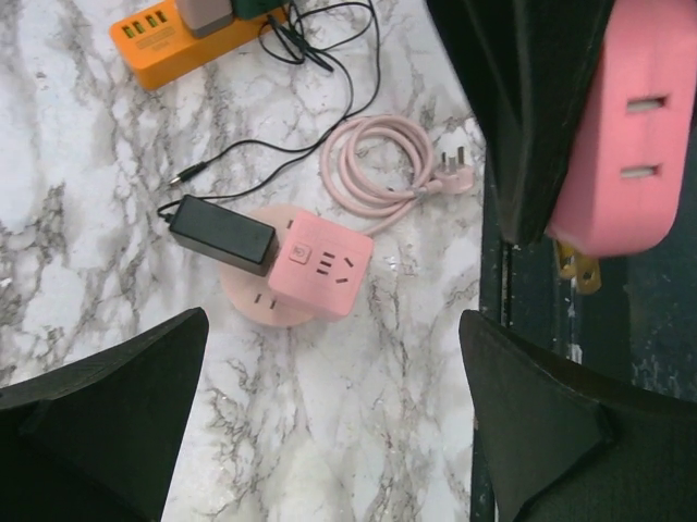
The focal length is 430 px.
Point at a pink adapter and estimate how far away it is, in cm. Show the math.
Location: (318, 272)
Edge pixels: (303, 310), (338, 225)
Span in pixels = √((338 − 303)² + (310 − 225)²) = 92 px
Actual span ≈ 6.4 cm
Distance = focal length × actual span / span in pixels = 430 × 6.4 / 92 = 29.9 cm
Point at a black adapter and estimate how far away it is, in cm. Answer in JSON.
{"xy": [204, 227], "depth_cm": 29.8}
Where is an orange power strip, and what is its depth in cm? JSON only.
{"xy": [154, 40], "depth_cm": 36.4}
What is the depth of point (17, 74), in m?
0.372
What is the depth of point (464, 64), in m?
0.117
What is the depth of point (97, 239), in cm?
35.6
